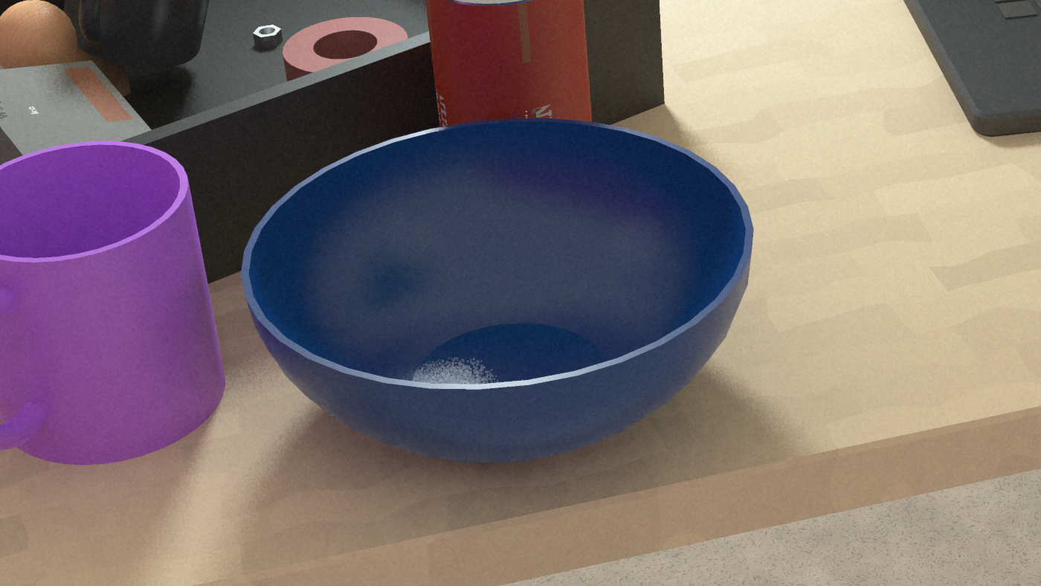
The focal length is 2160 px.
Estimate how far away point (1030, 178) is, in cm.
95.2
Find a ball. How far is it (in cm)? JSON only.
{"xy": [36, 36], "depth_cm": 101.7}
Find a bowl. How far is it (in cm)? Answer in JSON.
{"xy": [500, 284], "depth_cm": 89.5}
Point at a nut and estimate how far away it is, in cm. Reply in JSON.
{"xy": [268, 36], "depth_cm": 111.6}
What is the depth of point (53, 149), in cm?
85.3
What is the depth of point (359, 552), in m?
0.773
